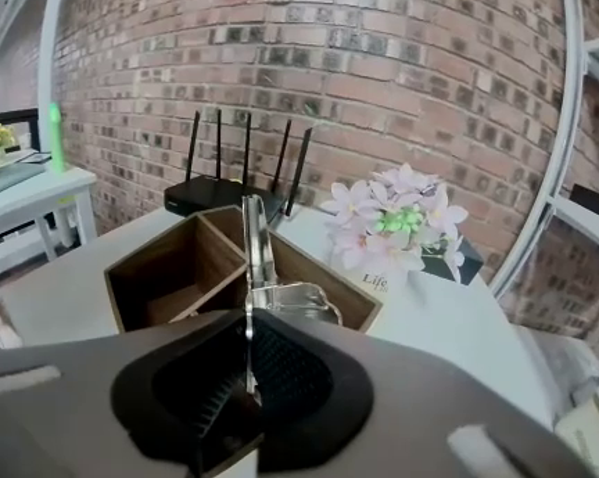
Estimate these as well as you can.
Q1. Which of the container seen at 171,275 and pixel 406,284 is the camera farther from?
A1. pixel 406,284

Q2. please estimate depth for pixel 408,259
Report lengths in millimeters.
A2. 240

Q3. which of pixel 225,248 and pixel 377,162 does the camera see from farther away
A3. pixel 377,162

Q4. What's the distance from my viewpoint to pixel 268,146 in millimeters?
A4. 547

